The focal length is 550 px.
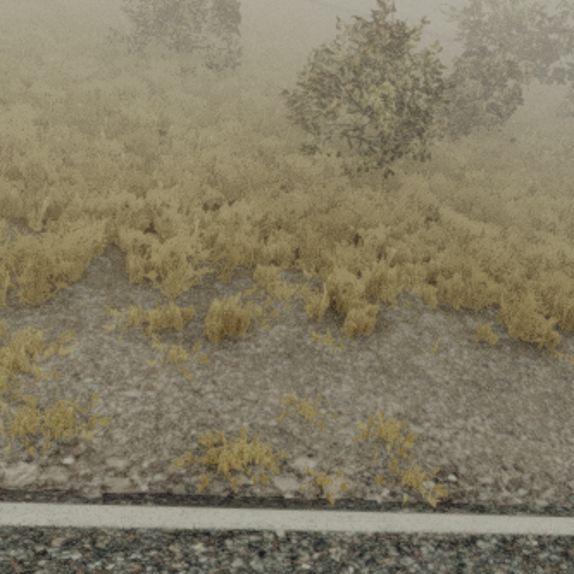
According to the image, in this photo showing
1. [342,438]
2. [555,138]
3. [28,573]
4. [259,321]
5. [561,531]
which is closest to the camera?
[28,573]

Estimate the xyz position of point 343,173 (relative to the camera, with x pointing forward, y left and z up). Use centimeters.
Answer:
(1082, -118, 229)

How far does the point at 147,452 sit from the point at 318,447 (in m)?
1.33

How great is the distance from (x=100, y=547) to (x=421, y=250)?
5.95 meters

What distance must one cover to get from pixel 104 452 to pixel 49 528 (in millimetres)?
741

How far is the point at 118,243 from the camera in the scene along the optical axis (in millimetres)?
7180

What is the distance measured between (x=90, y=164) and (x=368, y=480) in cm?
551

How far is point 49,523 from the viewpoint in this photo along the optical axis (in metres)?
3.82

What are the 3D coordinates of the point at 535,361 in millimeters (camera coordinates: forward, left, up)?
(6322, -3001, -892)

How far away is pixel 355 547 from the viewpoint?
3.88m

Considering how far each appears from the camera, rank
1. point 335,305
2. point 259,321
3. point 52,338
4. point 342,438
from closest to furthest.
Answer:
1. point 342,438
2. point 52,338
3. point 259,321
4. point 335,305

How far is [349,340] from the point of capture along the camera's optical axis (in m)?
6.10

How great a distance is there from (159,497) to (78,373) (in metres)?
1.51

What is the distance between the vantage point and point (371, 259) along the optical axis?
7183mm

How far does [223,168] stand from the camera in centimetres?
893

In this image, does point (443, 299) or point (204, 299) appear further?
point (443, 299)

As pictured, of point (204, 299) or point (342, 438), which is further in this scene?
point (204, 299)

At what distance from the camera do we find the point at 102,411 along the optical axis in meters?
4.83

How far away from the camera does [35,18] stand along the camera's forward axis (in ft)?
50.2

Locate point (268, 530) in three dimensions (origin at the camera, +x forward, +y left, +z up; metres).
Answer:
(3.93, 0.09, -1.61)

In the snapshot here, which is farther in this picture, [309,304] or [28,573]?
[309,304]

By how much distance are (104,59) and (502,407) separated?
1300cm
